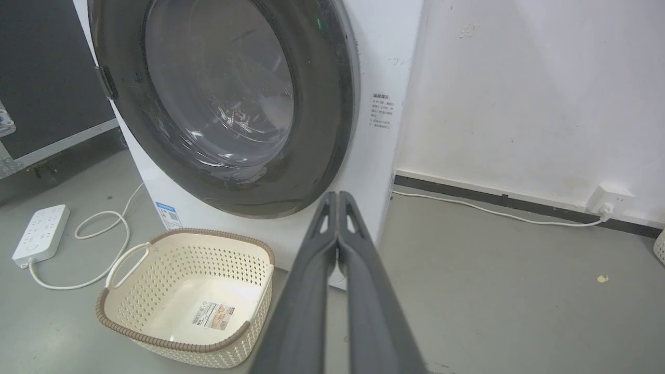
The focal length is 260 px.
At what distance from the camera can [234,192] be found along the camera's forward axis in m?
0.480

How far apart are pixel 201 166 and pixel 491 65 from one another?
804 millimetres

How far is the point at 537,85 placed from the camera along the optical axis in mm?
700

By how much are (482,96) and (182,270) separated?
97.0 cm

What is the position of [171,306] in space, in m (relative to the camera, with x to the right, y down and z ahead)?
(-0.376, 0.286, 0.589)

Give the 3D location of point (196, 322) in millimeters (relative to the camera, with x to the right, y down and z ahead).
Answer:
(-303, 308, 562)

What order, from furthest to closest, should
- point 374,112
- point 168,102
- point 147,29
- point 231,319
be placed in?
point 231,319 → point 168,102 → point 147,29 → point 374,112

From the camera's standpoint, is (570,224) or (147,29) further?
(570,224)

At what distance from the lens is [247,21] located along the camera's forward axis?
383 millimetres

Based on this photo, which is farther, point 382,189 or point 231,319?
point 231,319

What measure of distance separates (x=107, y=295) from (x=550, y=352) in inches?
36.03

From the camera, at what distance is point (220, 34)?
0.410 m

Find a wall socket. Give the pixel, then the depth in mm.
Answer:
(613, 200), 768 mm

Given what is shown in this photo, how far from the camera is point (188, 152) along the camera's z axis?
0.502 m

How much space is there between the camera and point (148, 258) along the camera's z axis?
0.554 metres

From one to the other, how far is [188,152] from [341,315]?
0.489 metres

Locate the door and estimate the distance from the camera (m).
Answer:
(218,99), 0.492 m

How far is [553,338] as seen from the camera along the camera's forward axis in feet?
1.814

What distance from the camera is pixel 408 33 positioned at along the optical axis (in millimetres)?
292
